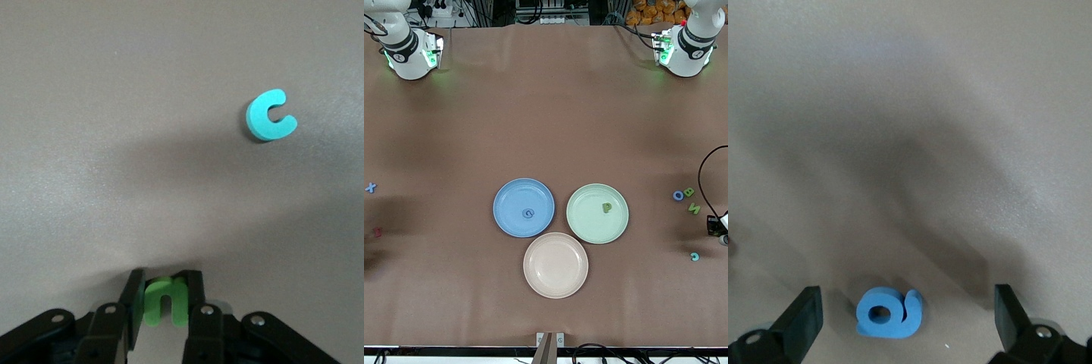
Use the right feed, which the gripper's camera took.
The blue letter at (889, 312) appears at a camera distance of 151mm.
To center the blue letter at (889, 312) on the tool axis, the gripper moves 10mm left and 6mm down.
